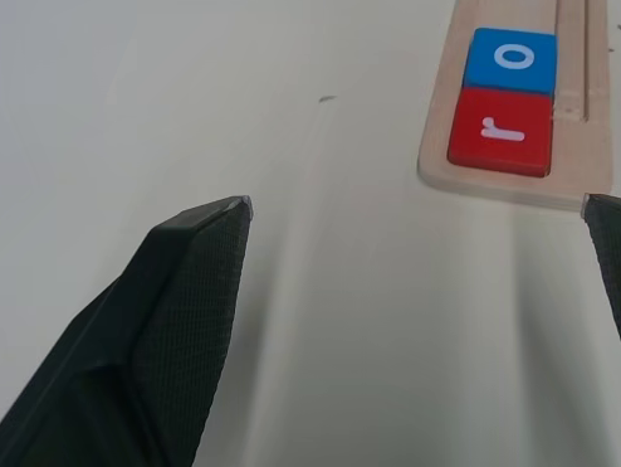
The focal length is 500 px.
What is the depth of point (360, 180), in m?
0.163
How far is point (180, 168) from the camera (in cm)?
17.3
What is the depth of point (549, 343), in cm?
12.7
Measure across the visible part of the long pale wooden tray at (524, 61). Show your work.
True span ≈ 6.0 cm
Opposite edges: (441, 59), (607, 63)
Span in the image = √((607 - 441)² + (63 - 59)²) = 166 px
